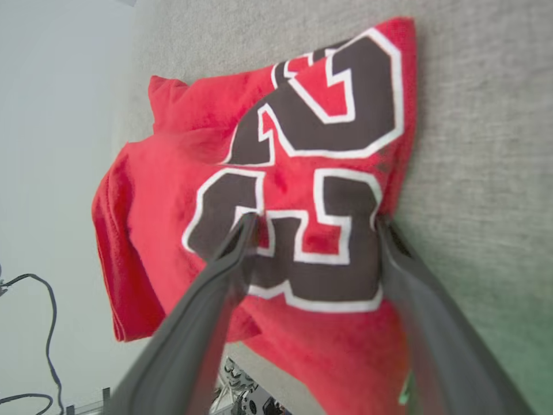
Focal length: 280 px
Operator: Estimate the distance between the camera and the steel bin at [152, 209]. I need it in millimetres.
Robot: Not in this picture.
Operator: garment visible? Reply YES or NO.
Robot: YES.
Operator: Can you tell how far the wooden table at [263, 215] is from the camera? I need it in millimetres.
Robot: Can't see any wooden table.
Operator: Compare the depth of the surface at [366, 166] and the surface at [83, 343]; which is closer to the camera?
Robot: The surface at [366, 166].
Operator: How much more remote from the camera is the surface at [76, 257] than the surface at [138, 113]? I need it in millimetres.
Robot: Around 467 mm.
